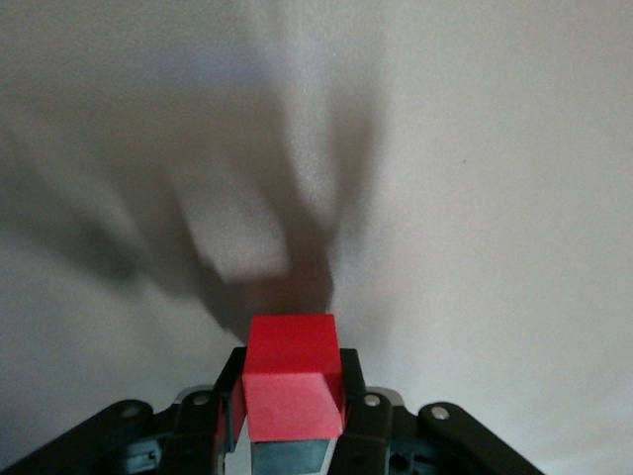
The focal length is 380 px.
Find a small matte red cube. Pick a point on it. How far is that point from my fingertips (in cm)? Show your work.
Where the fingertips would meet: at (295, 386), depth: about 16.4 cm
Small matte red cube: at (293, 370), depth: about 13.6 cm
Forward = object depth - fingertip depth = 13.6 - 16.4 = -2.8 cm
Right of the fingertips: about 0.1 cm
Down from the fingertips: about -1.7 cm
Distance = sqrt(forward^2 + right^2 + down^2) = sqrt((-2.8)^2 + 0.1^2 + (-1.7)^2) = 3.3 cm
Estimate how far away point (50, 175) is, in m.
0.12
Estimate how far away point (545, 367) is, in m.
0.24
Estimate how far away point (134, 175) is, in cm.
12.3
